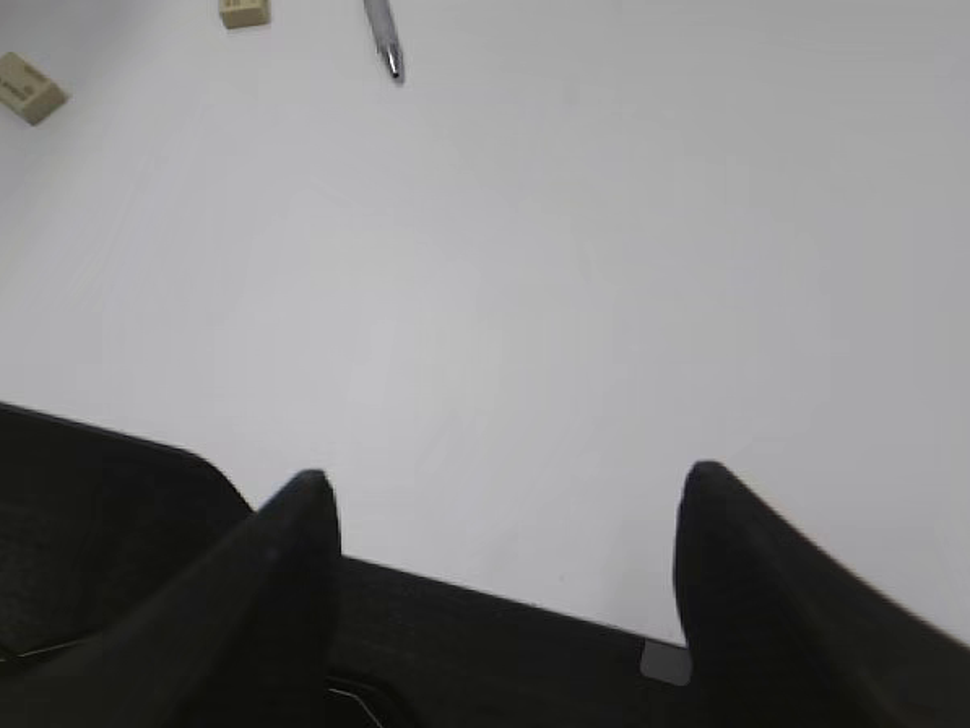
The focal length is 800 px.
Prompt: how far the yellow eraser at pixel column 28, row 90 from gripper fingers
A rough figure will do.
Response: The straight-line distance between the gripper tips and the yellow eraser at pixel column 28, row 90 is 37 cm.

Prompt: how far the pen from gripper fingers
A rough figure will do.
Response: The straight-line distance between the gripper tips and the pen is 34 cm.

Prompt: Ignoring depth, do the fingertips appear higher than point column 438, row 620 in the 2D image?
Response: Yes.

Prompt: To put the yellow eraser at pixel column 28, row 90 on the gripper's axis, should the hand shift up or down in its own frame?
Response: To aim directly at the yellow eraser at pixel column 28, row 90, the end effector must shift, in its own frame, up.

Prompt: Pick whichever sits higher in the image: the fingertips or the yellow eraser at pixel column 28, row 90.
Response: In the image, the yellow eraser at pixel column 28, row 90 appears higher than the fingertips.

